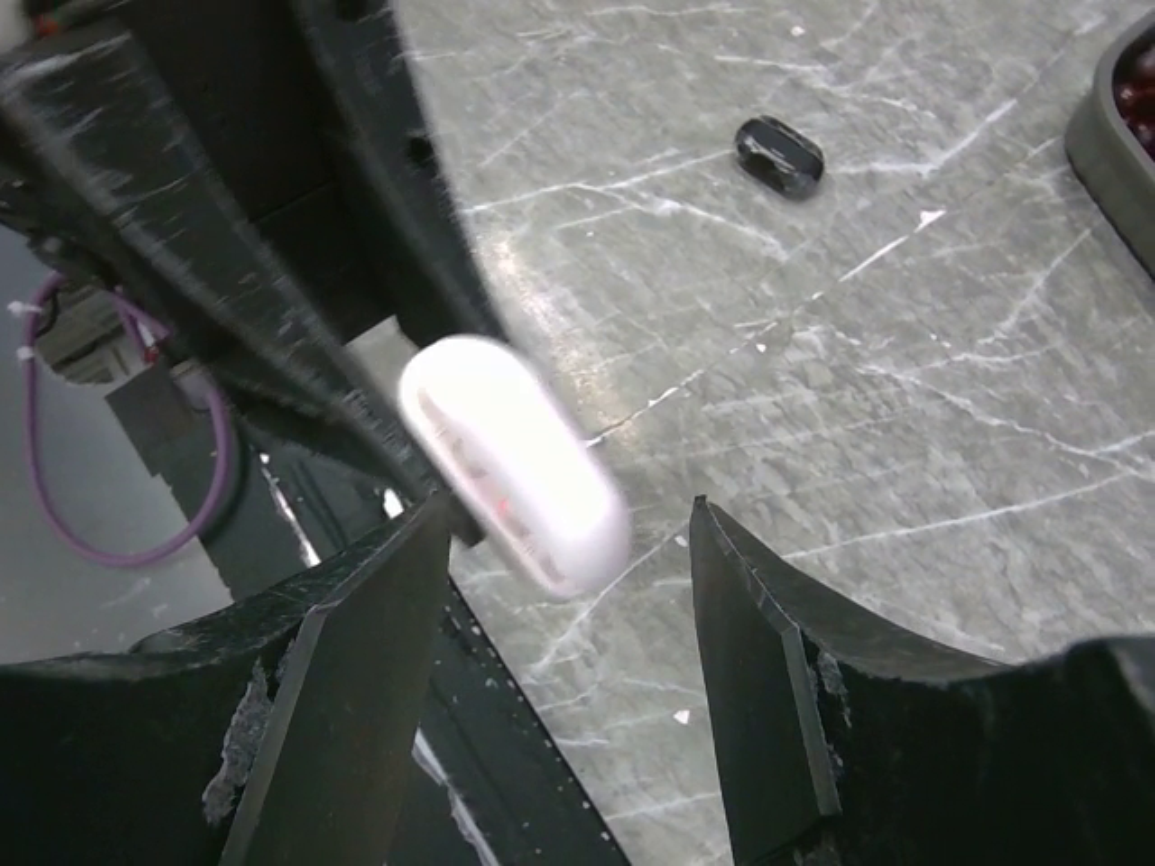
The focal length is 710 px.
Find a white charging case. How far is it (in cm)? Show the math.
Location: (479, 410)
Edges: (432, 344), (605, 585)
Apparent size = √((605 - 432)² + (585 - 344)²) = 297 px
Actual size ≈ 6.8 cm
Distance = focal length · actual size / apparent size = 710 · 6.8 / 297 = 16.3 cm
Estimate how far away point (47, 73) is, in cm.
11.7
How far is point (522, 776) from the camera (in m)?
0.42
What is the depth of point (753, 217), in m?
0.50
